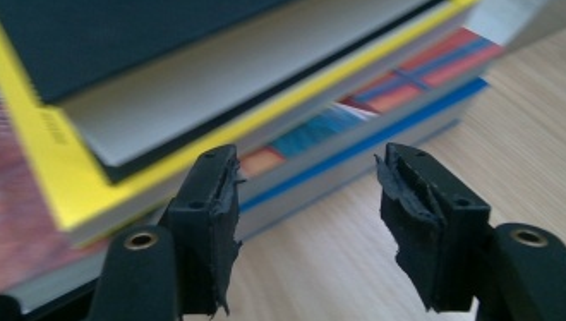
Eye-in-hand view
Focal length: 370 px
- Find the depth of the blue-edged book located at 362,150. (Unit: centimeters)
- 17.8 cm
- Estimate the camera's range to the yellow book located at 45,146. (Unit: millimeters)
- 129 mm
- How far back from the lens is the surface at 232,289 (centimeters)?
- 17.1 cm
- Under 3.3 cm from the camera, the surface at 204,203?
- No
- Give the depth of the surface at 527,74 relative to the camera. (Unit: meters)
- 0.266 m
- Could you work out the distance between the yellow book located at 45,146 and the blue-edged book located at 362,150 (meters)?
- 0.131 m
